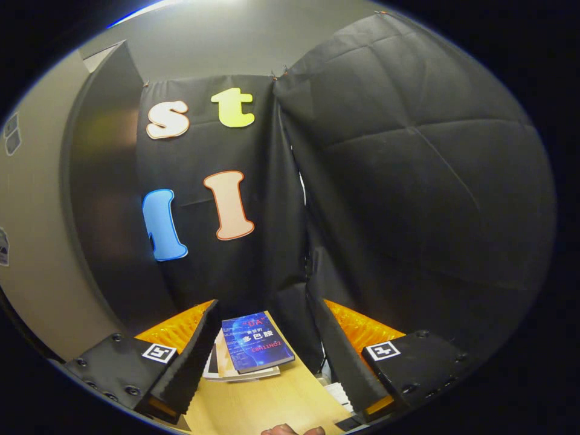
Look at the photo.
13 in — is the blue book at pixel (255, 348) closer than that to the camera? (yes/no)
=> No
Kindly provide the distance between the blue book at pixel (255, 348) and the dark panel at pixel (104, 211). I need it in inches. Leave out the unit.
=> 22.2
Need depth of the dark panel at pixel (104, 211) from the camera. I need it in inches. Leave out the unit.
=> 8.9
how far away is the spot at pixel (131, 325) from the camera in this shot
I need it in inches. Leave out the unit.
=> 8.3
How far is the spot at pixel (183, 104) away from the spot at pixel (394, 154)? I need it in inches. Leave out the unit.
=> 34.3
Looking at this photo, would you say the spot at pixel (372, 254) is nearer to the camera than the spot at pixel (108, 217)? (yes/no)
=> No
